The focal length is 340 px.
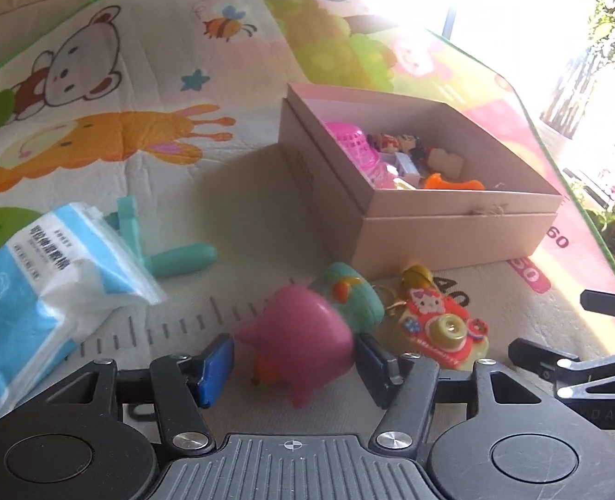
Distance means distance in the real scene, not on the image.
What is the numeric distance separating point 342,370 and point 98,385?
0.304 feet

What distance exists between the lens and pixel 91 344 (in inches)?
5.94

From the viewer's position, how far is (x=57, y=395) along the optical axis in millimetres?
67

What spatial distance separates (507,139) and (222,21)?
0.46 metres

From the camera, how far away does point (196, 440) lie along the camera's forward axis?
6.1 centimetres

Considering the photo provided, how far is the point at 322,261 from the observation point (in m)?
0.23

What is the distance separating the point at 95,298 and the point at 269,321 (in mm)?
84

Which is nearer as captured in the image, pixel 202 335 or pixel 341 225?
pixel 202 335

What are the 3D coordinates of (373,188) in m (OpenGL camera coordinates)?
(0.034, 0.032, -0.174)

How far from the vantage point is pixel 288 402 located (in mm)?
152

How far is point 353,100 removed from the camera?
13.03 inches

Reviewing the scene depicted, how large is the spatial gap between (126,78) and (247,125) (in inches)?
10.35

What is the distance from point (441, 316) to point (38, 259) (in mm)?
208

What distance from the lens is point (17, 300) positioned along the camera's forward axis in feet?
0.37

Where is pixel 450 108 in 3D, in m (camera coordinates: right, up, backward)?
(0.165, 0.162, -0.350)

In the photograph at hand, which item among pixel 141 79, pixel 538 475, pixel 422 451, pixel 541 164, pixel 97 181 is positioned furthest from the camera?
pixel 141 79

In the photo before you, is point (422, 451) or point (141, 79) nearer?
point (422, 451)

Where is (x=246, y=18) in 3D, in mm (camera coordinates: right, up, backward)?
(-91, 360, -444)

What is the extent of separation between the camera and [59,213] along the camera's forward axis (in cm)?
16.2

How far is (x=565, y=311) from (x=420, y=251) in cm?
15.4

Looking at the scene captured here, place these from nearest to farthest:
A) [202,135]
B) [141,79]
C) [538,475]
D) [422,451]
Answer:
[538,475] → [422,451] → [202,135] → [141,79]

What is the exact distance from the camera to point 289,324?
13.5 cm
